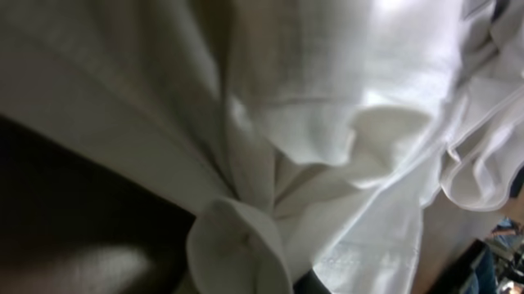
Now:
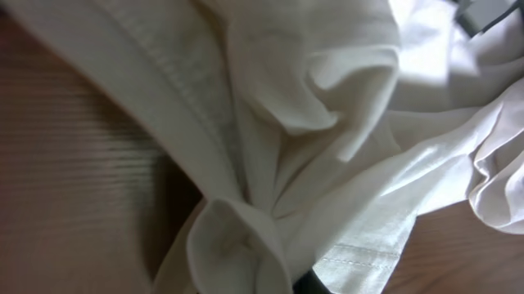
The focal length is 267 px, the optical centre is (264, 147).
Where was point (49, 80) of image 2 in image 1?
out of view
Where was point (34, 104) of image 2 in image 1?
out of view
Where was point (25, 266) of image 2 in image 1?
out of view
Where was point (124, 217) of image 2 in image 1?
out of view
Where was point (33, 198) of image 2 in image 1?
out of view
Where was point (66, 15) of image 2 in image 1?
out of view
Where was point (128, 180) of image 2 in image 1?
out of view
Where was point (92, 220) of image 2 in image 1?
out of view
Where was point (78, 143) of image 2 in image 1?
out of view
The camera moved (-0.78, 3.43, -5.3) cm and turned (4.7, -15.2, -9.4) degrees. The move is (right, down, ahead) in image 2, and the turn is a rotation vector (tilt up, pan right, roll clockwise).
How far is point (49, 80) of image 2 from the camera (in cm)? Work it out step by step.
In image 1: out of view, so can't triangulate
Depth ≈ 10.8 cm
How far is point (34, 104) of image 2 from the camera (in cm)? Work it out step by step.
In image 1: out of view, so can't triangulate
Depth ≈ 11.0 cm
